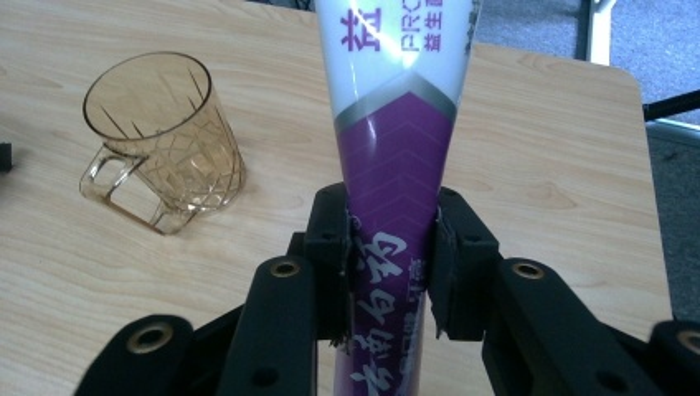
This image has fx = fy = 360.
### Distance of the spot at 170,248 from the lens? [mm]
275

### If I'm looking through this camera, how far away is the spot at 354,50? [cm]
7.2

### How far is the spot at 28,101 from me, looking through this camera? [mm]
363

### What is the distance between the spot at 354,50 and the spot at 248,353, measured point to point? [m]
0.058

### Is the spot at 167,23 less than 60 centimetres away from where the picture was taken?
Yes.

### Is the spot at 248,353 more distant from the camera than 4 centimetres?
Yes.

